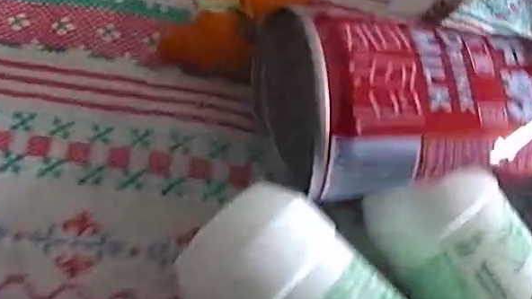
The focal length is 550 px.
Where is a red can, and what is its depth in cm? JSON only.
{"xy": [379, 108], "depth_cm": 11.7}
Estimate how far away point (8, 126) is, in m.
0.139
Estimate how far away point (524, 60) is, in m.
0.133
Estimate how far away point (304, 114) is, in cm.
12.2
